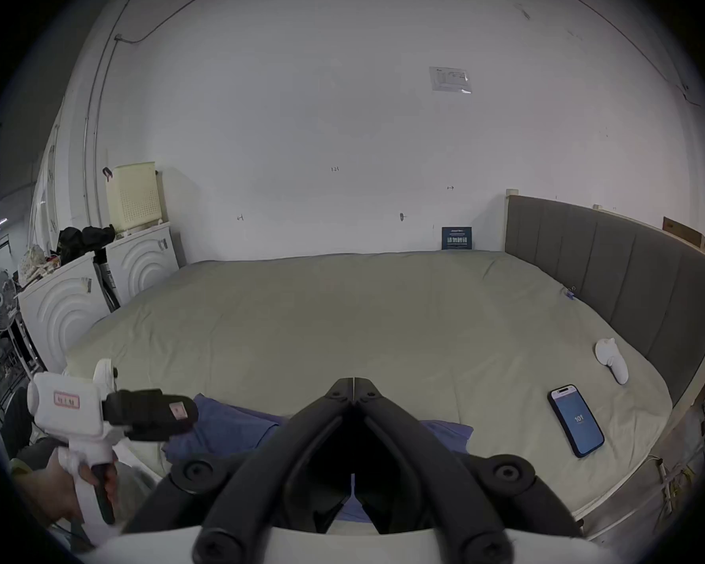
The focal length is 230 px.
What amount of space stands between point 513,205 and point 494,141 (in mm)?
384

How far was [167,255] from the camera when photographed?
1240mm

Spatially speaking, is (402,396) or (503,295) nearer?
(402,396)

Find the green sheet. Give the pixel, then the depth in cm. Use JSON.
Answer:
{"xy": [345, 305], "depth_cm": 66.6}

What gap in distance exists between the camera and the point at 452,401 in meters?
0.329

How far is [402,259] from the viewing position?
1.041 meters

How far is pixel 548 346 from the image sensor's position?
1.216 feet

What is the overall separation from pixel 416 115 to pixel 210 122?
4.211ft

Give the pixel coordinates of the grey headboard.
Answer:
[618,265]

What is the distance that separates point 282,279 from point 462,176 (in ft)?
3.444

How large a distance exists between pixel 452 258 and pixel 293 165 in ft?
3.182

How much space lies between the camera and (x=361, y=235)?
4.034 ft

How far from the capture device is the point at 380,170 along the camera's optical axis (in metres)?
1.085

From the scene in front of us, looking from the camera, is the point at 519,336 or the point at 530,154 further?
the point at 530,154

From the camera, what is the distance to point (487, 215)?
108.1 cm

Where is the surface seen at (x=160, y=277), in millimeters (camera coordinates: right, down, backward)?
(-1305, -28, -1166)

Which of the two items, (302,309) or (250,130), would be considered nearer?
(302,309)

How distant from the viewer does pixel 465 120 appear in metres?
0.899

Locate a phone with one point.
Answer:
[576,420]

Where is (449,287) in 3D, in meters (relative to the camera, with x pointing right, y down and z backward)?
(0.321, 0.019, -0.704)
